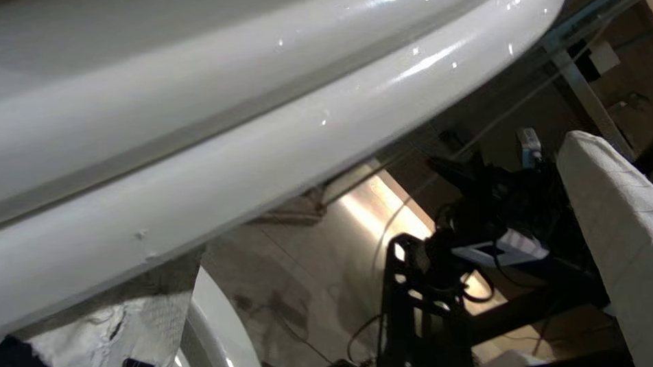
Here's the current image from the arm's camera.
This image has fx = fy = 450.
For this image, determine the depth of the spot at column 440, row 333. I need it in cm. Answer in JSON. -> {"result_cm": 66.6}
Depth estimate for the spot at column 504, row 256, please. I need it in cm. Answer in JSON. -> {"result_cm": 61.7}
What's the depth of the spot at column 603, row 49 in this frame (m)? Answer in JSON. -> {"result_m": 1.262}
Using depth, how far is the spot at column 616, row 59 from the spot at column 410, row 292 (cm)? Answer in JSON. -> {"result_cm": 112.1}
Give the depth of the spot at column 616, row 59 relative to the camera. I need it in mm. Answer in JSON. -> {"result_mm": 1306}
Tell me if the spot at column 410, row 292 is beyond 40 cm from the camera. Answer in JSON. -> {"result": true}
